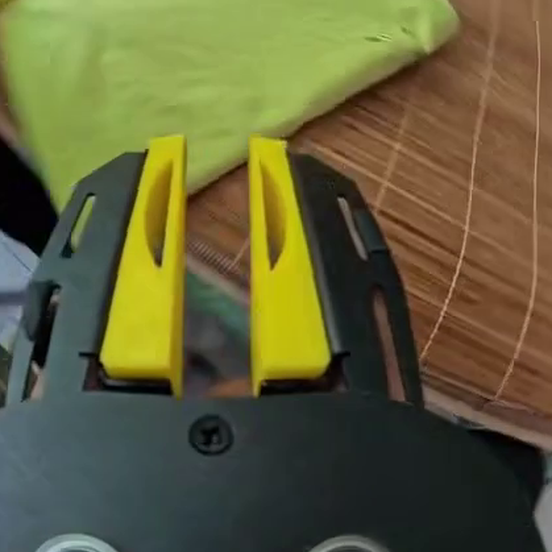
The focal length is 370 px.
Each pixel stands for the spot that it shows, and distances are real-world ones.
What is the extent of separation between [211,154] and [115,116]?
0.077 meters

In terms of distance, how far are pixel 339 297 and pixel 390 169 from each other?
0.198 metres

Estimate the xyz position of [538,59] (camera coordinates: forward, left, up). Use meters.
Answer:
(0.318, -0.317, 0.214)

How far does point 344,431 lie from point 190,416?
0.023 metres

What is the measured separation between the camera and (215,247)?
218 millimetres

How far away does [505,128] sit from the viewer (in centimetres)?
28.8

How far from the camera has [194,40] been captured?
0.243 meters

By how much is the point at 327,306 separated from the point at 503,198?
25.8 centimetres

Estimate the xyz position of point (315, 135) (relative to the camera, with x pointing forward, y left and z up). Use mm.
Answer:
(244, -30, 97)

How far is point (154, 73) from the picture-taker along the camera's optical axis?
8.94 inches

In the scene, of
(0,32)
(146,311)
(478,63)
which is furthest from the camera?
(478,63)

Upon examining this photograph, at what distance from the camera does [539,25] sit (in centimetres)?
33.4

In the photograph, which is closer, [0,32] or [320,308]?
[320,308]

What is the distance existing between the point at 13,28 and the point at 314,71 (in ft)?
0.895

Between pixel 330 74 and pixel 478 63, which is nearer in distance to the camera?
pixel 330 74

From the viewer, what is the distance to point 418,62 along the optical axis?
293 mm

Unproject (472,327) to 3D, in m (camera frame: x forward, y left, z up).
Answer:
(0.228, -0.126, -0.040)

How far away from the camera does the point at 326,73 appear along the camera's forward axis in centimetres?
25.8

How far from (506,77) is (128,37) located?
0.372m

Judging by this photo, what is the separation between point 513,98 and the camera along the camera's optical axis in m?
0.299

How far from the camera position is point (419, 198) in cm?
24.4

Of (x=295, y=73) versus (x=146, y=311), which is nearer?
(x=146, y=311)

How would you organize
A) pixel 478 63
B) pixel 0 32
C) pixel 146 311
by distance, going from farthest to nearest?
pixel 478 63 → pixel 0 32 → pixel 146 311
